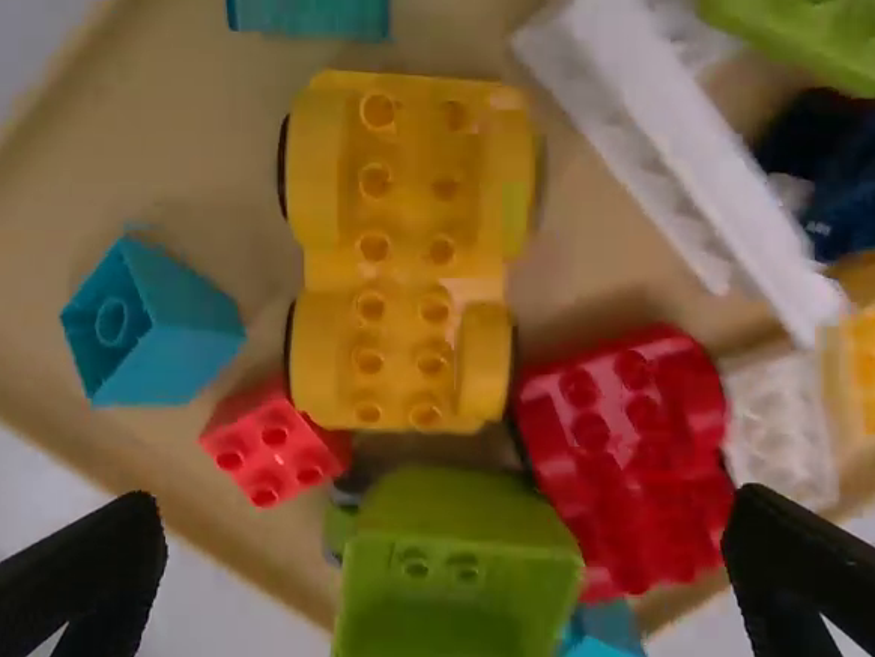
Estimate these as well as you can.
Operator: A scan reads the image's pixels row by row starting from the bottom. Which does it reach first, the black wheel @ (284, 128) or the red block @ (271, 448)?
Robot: the red block
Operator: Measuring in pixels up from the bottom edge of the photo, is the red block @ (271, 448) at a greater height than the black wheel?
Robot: no
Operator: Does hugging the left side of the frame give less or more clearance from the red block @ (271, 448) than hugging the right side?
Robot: less
